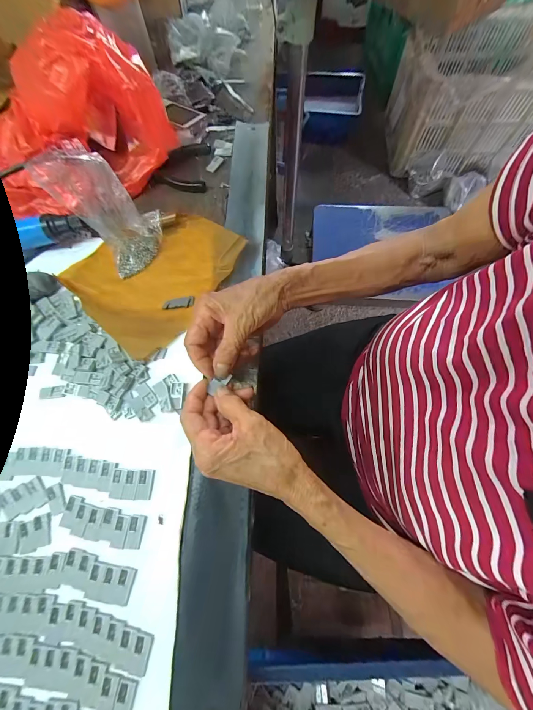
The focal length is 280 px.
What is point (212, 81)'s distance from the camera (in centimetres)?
52.0

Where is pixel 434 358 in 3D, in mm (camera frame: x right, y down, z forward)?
(140, 3, 235)

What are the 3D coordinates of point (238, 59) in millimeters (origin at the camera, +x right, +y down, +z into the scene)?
(-53, -565, 541)

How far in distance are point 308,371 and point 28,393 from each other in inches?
14.10

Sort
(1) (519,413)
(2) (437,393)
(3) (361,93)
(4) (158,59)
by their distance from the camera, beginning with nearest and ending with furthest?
(1) (519,413), (2) (437,393), (4) (158,59), (3) (361,93)

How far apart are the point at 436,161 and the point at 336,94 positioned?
26.92 inches

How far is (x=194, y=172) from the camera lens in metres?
0.428

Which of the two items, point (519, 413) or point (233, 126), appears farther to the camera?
point (233, 126)

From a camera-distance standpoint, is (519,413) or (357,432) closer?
(519,413)

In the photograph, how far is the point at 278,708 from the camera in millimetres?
313

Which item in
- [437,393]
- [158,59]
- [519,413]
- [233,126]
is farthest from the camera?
[158,59]

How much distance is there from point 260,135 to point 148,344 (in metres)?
0.388

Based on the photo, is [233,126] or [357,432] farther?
[233,126]

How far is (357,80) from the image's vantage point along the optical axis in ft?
4.630

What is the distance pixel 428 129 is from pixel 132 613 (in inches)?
61.71

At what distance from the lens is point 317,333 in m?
0.473

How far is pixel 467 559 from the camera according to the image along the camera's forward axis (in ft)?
0.638

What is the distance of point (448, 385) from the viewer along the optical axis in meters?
0.220

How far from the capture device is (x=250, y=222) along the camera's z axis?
15.51 inches

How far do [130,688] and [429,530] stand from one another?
0.270m

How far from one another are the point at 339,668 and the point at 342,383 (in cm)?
32.2

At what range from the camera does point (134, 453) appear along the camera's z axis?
0.292 m

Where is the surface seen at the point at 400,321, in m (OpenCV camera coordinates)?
(0.139, -0.035, 0.293)
